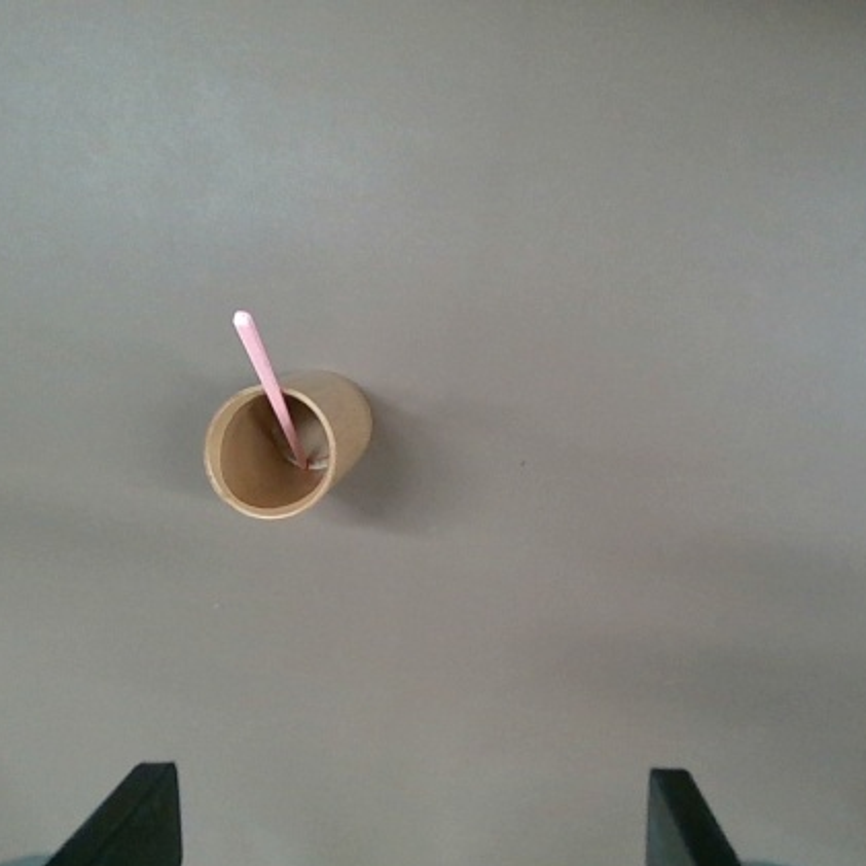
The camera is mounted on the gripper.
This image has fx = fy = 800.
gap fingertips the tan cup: 36.8 cm
